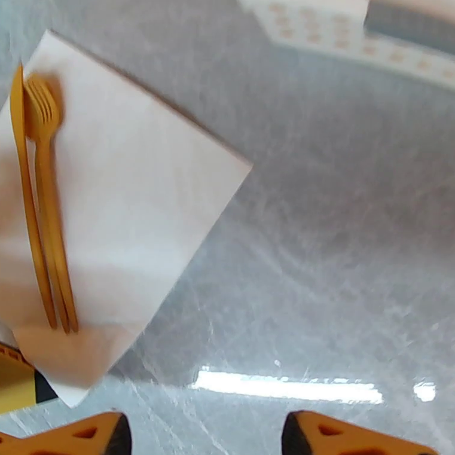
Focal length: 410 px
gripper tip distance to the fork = 0.23 m
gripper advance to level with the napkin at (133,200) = 0.16 m
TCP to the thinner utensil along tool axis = 0.19 m
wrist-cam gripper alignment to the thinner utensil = left: 0.13 m, then up: 0.01 m
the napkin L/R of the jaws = left
